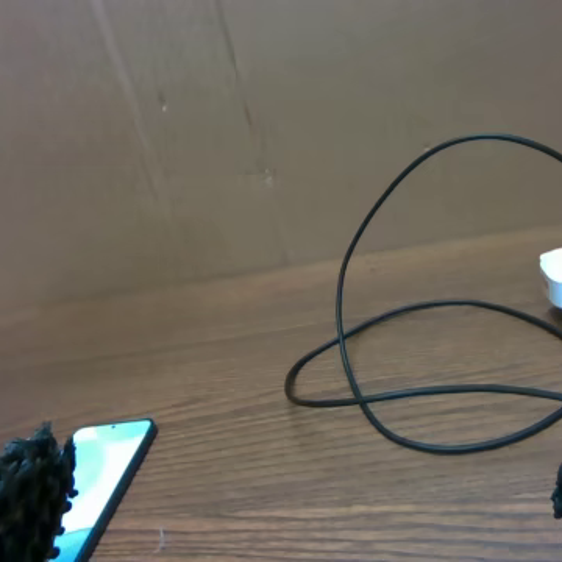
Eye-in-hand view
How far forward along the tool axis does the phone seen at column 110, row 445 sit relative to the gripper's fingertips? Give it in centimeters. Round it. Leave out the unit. 23
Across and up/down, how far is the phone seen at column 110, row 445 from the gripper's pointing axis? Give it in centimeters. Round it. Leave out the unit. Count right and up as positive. (-17, -21)
